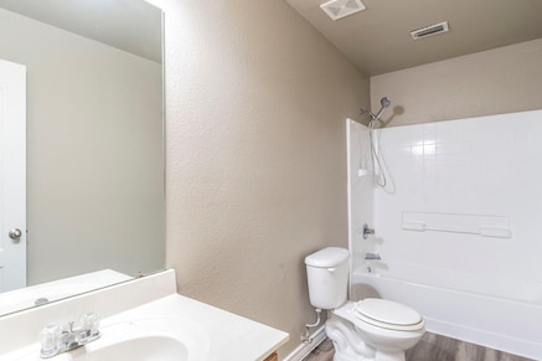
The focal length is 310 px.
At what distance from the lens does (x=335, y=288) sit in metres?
2.04

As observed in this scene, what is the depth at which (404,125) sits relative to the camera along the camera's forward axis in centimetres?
322

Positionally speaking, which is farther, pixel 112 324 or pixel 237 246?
pixel 237 246

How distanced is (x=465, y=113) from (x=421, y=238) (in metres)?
1.23

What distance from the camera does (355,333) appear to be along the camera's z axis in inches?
80.0

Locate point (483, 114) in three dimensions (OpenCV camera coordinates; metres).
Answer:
(1.89, -0.57, 2.90)

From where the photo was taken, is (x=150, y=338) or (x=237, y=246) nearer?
(x=150, y=338)

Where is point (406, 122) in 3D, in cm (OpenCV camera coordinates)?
(137, -58, 326)

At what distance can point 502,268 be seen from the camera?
8.82ft

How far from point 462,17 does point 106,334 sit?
2.83 meters

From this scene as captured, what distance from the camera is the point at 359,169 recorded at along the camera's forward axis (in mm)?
2935

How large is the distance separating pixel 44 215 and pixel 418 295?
2639 millimetres

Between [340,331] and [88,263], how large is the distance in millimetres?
1709

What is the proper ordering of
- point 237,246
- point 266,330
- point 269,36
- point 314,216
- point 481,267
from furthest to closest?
point 481,267 > point 314,216 > point 269,36 > point 237,246 > point 266,330

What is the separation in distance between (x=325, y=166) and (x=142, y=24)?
1602mm

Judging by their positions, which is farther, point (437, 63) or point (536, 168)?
point (437, 63)

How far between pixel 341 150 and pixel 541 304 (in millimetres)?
1755

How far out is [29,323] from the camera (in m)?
0.83

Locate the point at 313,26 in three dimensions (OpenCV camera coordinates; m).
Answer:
(0.30, -1.11, 2.34)

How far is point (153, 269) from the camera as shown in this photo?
119 cm

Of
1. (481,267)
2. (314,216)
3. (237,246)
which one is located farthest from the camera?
(481,267)

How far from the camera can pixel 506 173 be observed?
2.73 meters

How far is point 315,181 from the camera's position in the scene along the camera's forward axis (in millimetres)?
2295
